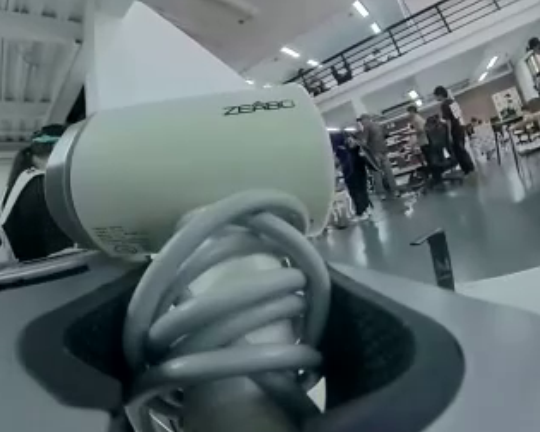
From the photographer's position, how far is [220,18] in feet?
18.57

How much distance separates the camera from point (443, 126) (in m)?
3.71

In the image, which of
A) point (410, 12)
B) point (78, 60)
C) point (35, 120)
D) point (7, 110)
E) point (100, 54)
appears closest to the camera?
point (100, 54)

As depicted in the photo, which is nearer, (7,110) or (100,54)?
(100,54)

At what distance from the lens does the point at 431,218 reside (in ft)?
9.56

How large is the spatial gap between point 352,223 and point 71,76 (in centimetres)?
408.0

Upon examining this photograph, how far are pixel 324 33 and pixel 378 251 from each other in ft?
24.26

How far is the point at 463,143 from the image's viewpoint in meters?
3.80

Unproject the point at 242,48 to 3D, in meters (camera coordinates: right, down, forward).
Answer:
(-0.810, -5.251, 6.949)

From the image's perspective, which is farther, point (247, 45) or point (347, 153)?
point (247, 45)

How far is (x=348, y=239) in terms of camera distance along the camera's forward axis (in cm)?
319.9

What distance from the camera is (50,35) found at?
4.202ft

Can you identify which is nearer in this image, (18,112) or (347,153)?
(18,112)

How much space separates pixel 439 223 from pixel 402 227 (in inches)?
17.88

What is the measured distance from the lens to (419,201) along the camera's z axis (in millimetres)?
3888

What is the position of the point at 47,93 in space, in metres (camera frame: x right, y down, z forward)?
(-2.820, -1.356, 2.280)

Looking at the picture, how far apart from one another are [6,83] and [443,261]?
150.67 inches

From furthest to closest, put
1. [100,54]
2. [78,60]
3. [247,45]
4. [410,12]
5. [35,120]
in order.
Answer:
[247,45] → [410,12] → [35,120] → [78,60] → [100,54]

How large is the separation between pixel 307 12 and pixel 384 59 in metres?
2.56

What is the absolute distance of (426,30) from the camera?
4689mm

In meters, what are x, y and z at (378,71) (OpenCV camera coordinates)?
(2.675, -3.258, 5.239)

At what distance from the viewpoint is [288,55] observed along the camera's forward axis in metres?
7.39

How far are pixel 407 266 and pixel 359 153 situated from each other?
8.188 ft
